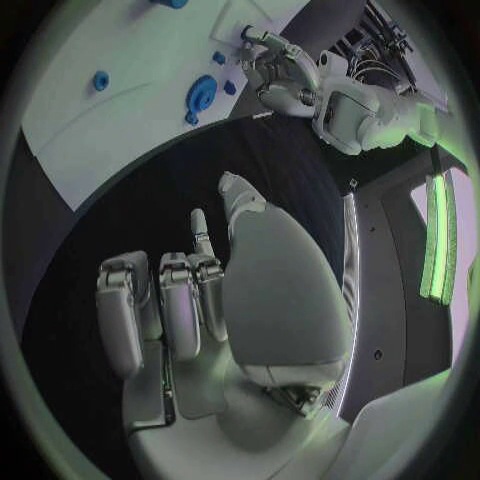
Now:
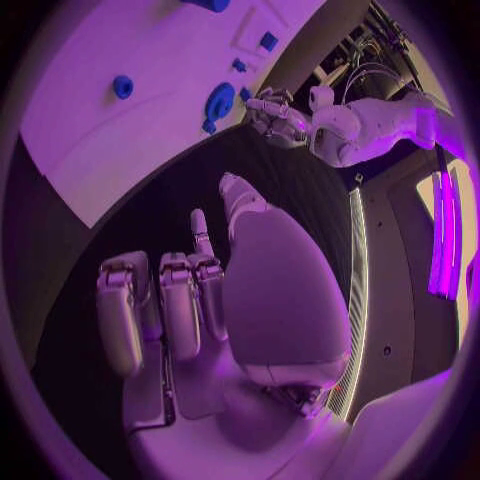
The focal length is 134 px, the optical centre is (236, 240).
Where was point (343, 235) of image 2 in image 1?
[335, 238]
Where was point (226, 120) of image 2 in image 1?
[210, 113]
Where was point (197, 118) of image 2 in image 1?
[179, 109]
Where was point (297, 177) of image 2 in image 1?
[290, 178]
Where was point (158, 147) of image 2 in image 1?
[140, 136]
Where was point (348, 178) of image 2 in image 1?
[342, 182]
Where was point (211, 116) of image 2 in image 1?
[193, 108]
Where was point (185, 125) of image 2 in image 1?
[167, 116]
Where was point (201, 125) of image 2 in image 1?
[184, 117]
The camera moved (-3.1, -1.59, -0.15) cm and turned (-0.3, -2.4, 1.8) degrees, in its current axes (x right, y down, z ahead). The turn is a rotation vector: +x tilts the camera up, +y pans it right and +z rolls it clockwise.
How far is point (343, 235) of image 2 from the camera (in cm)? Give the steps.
In image 1: (335, 238)
Lens distortion: too large to triangulate
Depth ≈ 144.8 cm
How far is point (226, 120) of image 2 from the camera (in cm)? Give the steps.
In image 1: (210, 113)
Lens distortion: too large to triangulate
Depth ≈ 26.3 cm
